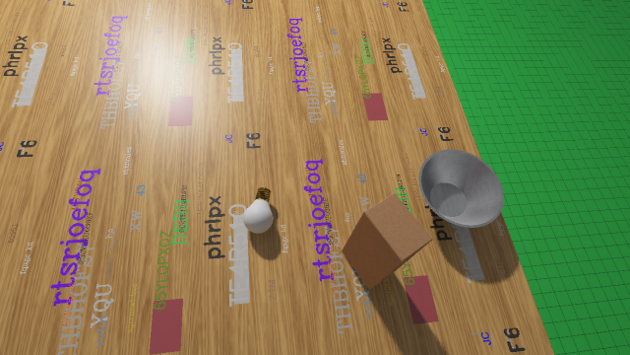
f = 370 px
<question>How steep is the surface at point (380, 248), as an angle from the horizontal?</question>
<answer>90 degrees</answer>
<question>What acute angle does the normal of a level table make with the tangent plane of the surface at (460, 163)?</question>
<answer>33 degrees</answer>
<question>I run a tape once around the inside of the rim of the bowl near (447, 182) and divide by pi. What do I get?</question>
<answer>10 cm</answer>
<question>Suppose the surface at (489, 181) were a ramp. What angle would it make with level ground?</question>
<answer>58 degrees</answer>
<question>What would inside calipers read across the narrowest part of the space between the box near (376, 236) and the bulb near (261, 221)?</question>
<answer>9 cm</answer>
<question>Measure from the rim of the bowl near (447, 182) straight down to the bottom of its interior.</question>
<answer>4 cm</answer>
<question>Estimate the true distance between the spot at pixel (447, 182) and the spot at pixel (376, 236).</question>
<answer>20 cm</answer>
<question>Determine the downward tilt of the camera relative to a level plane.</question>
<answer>61 degrees</answer>
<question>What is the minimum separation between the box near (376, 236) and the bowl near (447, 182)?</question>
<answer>7 cm</answer>
